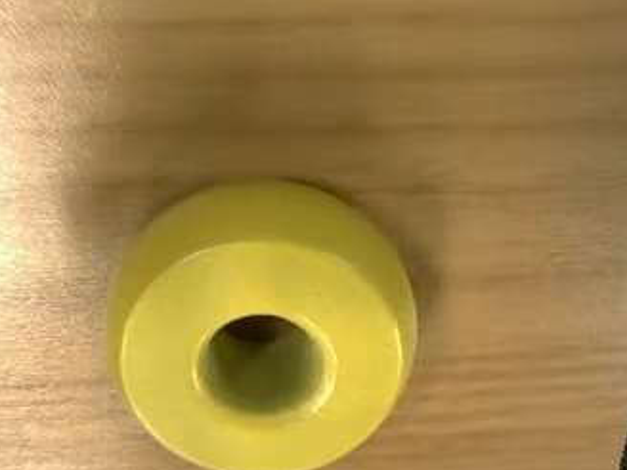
Q: Need the closer of pixel (322, 253) and pixel (467, 331) to the camera.
A: Pixel (322, 253).
Q: Can you tell how far pixel (381, 251) is from the camera? (in centimeters)
A: 11.3 cm.
Q: In three-dimensional space, how far apart are pixel (322, 253) and pixel (0, 54)? (in centimeters)
A: 5.8 cm.
